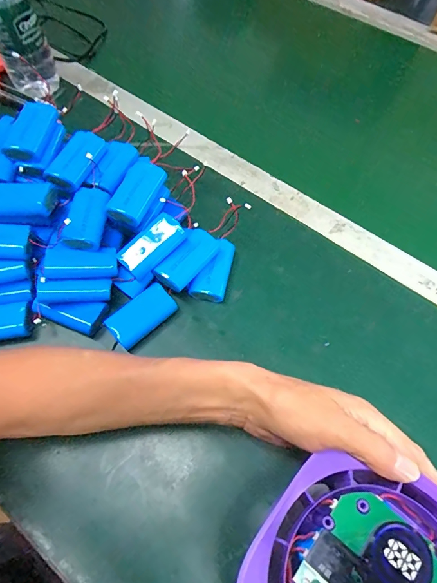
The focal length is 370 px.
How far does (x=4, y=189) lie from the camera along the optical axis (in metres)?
0.346

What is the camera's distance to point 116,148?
15.90 inches

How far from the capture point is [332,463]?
23.3 cm

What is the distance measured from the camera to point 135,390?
0.893 ft

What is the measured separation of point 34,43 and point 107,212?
0.310 m

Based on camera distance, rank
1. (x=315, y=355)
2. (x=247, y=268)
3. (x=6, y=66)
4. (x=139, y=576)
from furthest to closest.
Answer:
1. (x=6, y=66)
2. (x=247, y=268)
3. (x=315, y=355)
4. (x=139, y=576)

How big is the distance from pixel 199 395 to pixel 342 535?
0.397 ft

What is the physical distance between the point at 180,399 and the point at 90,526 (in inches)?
5.21

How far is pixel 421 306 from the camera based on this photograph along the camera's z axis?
0.385 meters

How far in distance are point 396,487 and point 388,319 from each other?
0.185 meters

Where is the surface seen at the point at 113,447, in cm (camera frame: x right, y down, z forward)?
(-9.1, 13.6, 32.4)

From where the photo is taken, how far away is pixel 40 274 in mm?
346

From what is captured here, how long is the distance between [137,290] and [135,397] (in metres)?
0.130

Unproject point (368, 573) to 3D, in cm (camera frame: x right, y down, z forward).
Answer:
(8.4, 15.8, 20.8)

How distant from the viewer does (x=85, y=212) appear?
360 millimetres

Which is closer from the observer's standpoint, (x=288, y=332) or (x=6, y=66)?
(x=288, y=332)

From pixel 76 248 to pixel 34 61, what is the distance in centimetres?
32.4

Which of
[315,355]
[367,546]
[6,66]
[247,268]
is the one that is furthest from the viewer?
[6,66]

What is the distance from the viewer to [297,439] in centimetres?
23.1

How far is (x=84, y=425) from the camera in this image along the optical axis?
11.35 inches

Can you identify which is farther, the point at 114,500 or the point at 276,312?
the point at 276,312

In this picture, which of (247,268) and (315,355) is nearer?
(315,355)

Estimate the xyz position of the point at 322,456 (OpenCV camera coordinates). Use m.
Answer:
(0.065, 0.104, 0.234)
